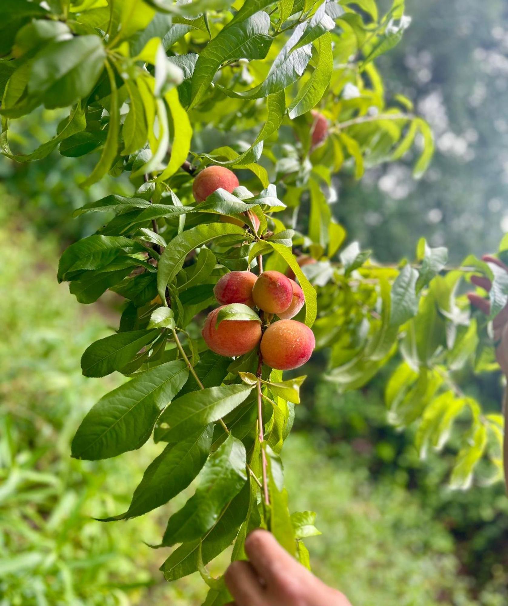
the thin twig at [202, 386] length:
161mm
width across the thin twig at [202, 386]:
3mm
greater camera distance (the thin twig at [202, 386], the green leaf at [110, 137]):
the thin twig
